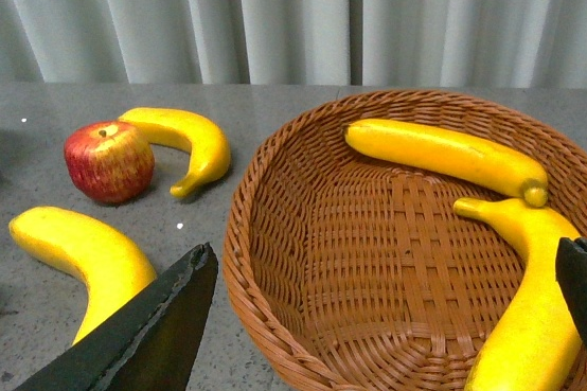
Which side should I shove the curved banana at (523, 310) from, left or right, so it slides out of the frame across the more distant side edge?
Right
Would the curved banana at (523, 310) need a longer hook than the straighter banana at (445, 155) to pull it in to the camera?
No
